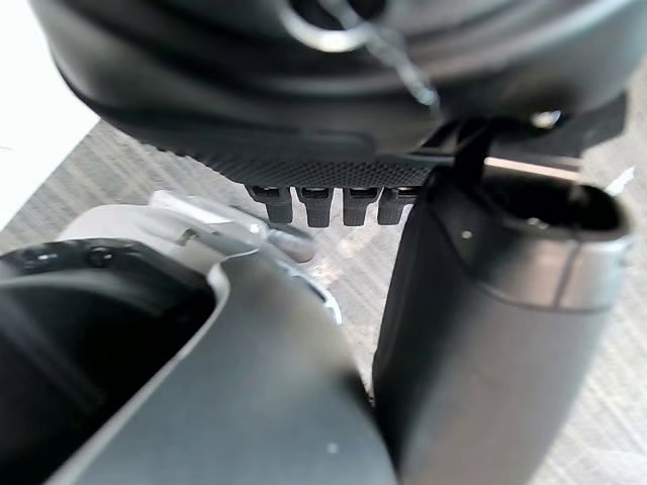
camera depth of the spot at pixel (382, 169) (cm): 6.6
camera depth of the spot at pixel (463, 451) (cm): 6.4
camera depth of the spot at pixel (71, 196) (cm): 59.4
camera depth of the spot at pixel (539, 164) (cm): 4.9
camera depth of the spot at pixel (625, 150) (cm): 65.4
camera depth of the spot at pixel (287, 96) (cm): 4.7
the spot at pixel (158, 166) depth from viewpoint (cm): 59.3
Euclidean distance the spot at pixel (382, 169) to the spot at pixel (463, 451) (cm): 6.3
